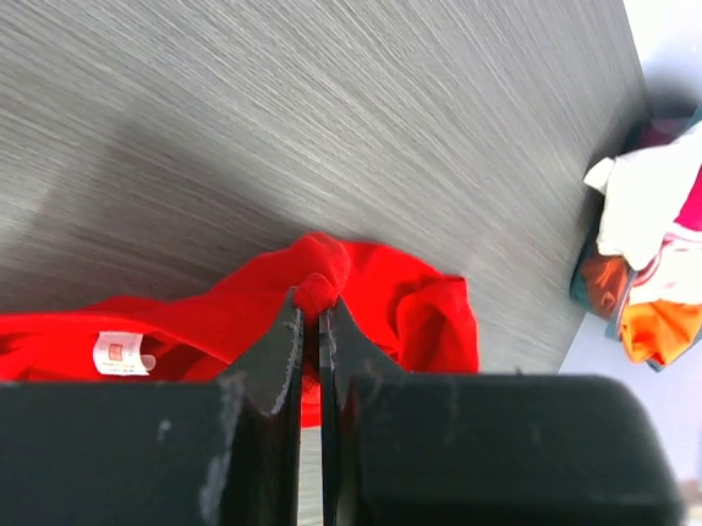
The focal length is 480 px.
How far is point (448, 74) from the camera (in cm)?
40.0
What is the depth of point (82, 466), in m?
0.030
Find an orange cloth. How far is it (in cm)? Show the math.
Location: (661, 329)
Opposite edges: (659, 362), (664, 301)
Span in the image = √((664 − 659)² + (362 − 301)²) = 61 px
True span ≈ 9.3 cm
Depth = focal length × true span / span in the image = 480 × 9.3 / 61 = 73.2 cm
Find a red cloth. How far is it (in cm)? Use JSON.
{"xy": [407, 306], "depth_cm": 42.1}
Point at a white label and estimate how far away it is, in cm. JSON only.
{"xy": [118, 355], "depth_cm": 23.8}
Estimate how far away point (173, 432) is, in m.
0.031
